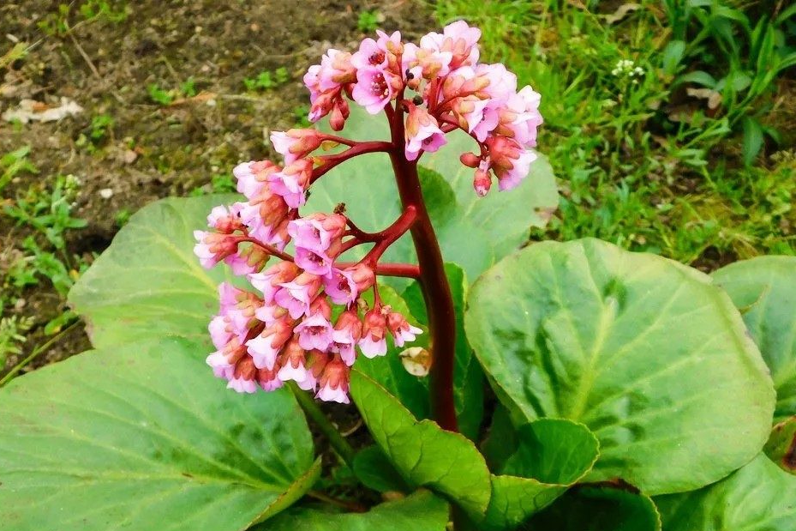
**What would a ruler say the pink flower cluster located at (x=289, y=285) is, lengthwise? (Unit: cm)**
11.1 centimetres

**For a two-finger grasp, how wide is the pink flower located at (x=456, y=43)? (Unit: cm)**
2.4 centimetres

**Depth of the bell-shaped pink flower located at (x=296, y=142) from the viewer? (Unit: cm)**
51.4 centimetres

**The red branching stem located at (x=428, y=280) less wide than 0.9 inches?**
yes

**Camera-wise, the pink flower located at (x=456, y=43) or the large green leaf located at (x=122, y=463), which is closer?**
the pink flower

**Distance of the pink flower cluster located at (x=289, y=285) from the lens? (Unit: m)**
0.511 metres

